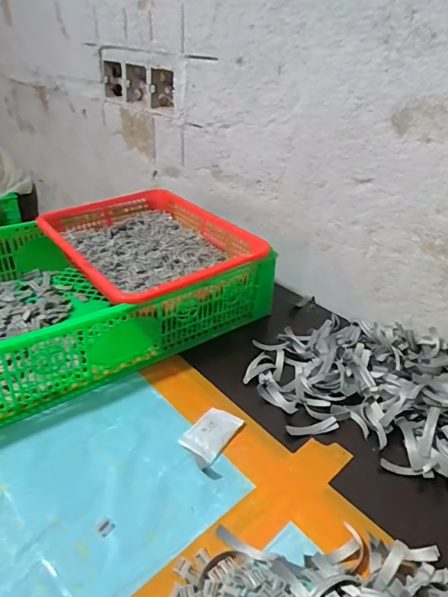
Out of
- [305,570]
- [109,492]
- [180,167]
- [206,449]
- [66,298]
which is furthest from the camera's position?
[180,167]

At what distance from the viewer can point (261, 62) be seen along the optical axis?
2.073 feet

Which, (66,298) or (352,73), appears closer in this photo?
(352,73)

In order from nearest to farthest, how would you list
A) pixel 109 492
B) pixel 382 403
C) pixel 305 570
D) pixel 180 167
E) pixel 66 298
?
pixel 305 570
pixel 109 492
pixel 382 403
pixel 66 298
pixel 180 167

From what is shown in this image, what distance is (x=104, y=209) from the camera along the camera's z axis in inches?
28.21

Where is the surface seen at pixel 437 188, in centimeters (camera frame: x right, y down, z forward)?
(24.4, -12.6, 50.0)

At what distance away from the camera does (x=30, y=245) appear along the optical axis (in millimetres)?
654

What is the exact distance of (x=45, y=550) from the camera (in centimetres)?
34.4

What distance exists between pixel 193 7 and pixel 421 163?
44.8 centimetres

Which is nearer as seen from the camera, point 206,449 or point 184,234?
point 206,449

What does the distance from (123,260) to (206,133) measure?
275 millimetres

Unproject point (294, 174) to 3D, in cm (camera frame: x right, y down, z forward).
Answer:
(10.4, -18.2, 64.6)

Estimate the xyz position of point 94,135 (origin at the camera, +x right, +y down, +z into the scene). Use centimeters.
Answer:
(-31.3, -39.5, 106.4)

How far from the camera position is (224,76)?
0.689 m

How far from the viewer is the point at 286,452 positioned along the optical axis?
442 mm

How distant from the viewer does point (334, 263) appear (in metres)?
0.645

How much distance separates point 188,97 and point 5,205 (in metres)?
0.871

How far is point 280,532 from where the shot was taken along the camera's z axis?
1.209ft

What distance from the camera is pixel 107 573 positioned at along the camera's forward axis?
333 mm

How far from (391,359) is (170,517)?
11.74 inches

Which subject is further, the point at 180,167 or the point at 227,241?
the point at 180,167

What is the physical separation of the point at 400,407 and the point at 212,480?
0.217 meters

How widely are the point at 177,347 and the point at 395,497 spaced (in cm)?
29.8
